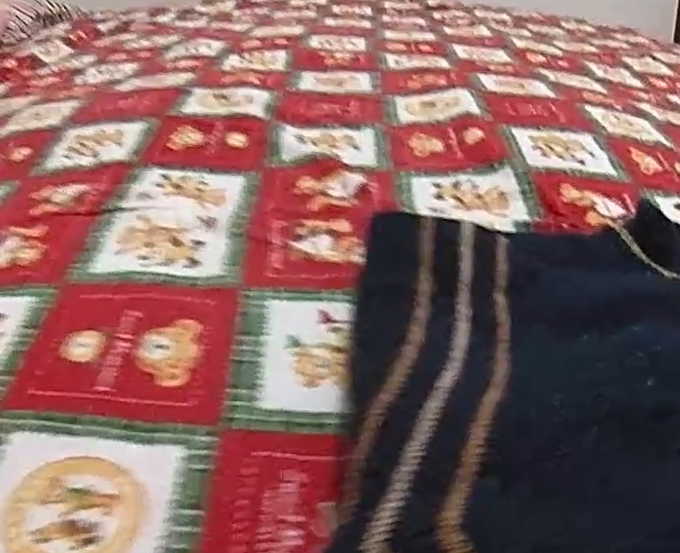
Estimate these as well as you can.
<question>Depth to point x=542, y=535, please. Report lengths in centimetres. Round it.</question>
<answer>14 cm</answer>
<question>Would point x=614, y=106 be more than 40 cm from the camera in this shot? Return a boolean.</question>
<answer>true</answer>
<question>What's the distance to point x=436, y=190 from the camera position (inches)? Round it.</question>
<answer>16 in</answer>
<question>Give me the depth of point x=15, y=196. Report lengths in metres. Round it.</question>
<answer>0.40 m</answer>
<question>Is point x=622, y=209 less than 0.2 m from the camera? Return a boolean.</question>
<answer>false</answer>
